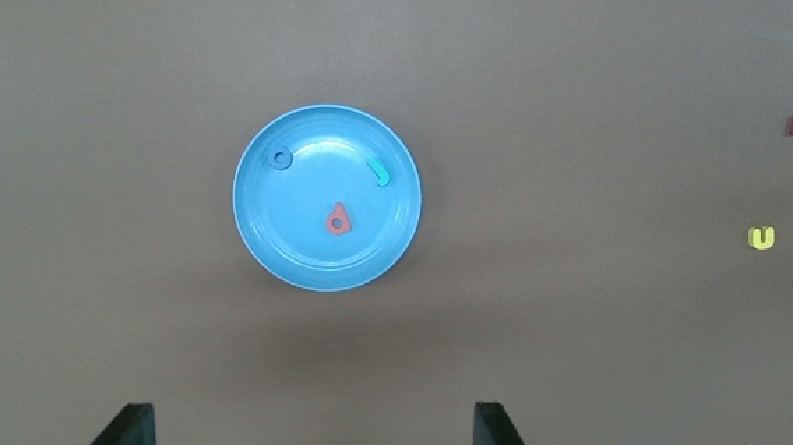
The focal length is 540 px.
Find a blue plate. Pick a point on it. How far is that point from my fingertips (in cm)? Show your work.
Where the fingertips would meet: pixel (316, 414), depth ≈ 16.4 cm
Blue plate: pixel (325, 193), depth ≈ 58.5 cm
Forward = object depth - fingertip depth = 58.5 - 16.4 = 42.1 cm
Right of the fingertips ≈ -1.6 cm
Down from the fingertips ≈ -8.0 cm
Total distance = √(forward² + right² + down²) = √(42.1² + (-1.6)² + (-8.0)²) = 42.9 cm
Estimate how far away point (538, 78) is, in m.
0.572
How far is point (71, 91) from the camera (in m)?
0.578
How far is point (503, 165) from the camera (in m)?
0.585
